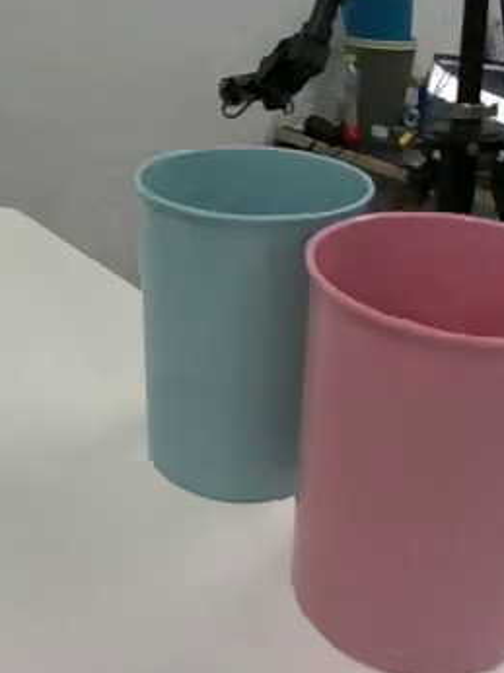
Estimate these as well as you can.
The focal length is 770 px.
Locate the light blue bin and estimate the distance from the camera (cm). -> (242, 343), 49.6 cm
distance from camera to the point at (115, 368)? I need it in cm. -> 71.4 cm.
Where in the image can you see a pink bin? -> (450, 442)
